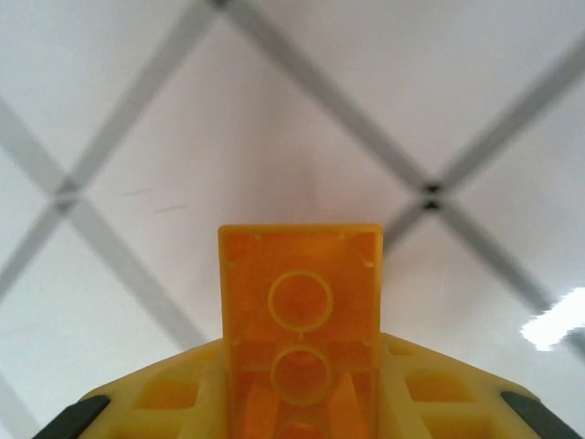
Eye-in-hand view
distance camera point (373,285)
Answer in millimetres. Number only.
69
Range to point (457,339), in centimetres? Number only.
11.4
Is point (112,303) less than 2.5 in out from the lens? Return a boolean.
False
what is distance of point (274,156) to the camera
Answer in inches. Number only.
4.9
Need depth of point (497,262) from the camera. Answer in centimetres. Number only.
10.9
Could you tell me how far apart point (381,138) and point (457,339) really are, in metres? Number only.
0.068
